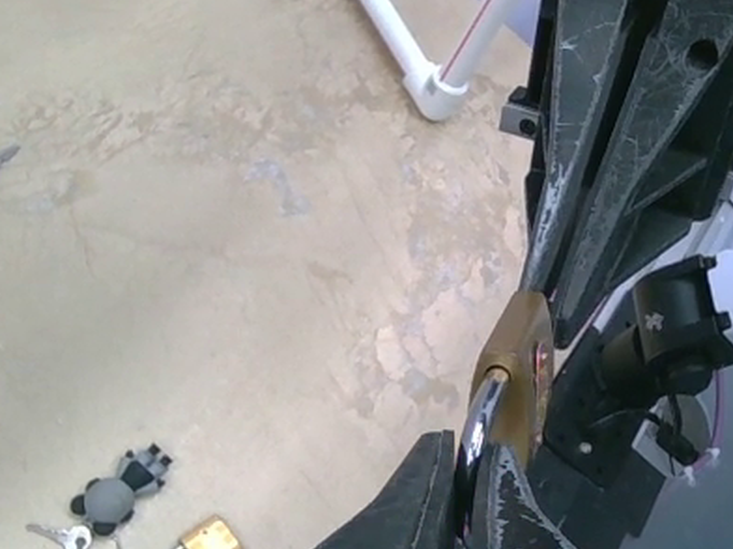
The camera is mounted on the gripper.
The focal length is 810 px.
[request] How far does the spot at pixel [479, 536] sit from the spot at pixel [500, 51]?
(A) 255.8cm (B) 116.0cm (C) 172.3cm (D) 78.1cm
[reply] D
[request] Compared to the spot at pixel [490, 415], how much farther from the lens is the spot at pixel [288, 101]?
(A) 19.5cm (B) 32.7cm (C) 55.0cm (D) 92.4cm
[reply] C
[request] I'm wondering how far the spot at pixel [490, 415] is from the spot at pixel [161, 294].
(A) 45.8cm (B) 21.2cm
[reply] A
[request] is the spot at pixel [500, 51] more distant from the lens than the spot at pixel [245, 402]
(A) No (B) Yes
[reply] B
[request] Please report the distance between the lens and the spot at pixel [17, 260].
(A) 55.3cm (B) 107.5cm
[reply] A
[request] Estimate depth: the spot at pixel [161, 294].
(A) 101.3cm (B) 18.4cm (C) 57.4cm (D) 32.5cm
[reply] C
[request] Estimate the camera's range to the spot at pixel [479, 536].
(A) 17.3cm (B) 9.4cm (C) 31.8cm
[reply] B
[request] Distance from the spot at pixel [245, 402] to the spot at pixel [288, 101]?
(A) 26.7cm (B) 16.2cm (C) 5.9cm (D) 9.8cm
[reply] A
